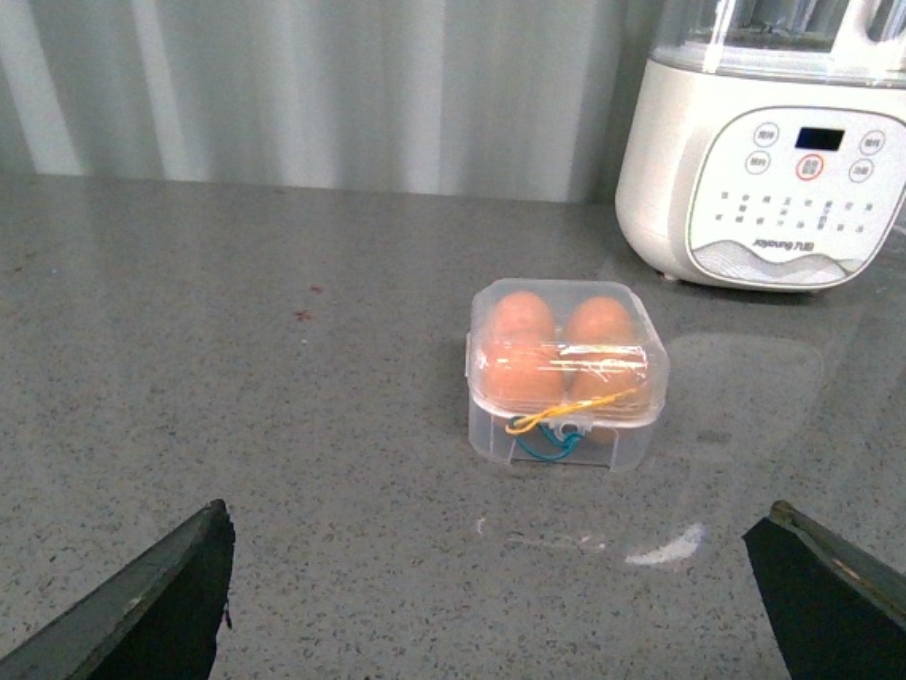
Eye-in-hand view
How far ahead along the tool axis is the egg at x=522, y=313 from the TCP in inches?

approx. 9.6 in

On which side, left or right, of the fingers is the box at x=568, y=361?

right

How far past the fingertips, in the pointing direction, is the box at x=568, y=361 in inches?

approx. 7.8 in

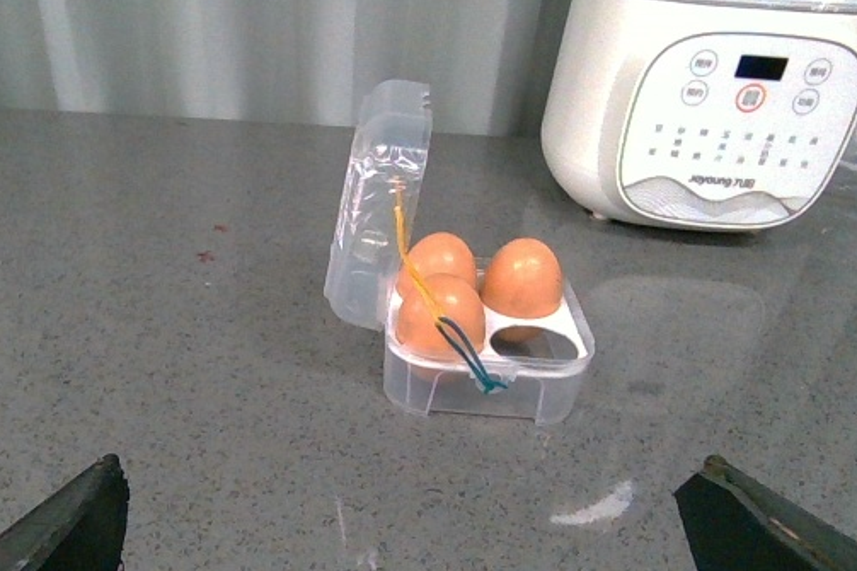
How far ahead along the tool axis is the egg at x=459, y=300 from the TCP in inches?

approx. 7.9 in

On which side, left or right, of the fingers is the egg at x=459, y=300?

right

